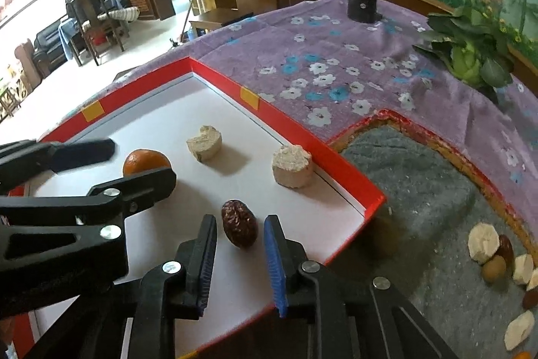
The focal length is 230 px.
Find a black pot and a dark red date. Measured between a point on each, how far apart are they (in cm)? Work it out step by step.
Black pot: at (362, 4), depth ≈ 31.3 cm
Dark red date: at (239, 223), depth ≈ 12.6 cm
Offset in the image plane ≈ 40.1 cm
Depth offset = 31.3 − 12.6 = 18.7 cm
Distance = √(offset in the image plane² + depth offset²) = √(40.1² + 18.7²) = 44.2 cm
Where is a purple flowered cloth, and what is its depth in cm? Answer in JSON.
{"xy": [329, 61], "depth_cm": 26.1}
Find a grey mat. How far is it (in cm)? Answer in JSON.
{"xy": [424, 197], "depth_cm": 13.2}
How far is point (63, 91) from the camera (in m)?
2.19
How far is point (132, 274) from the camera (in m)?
0.13
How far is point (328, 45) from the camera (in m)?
0.28
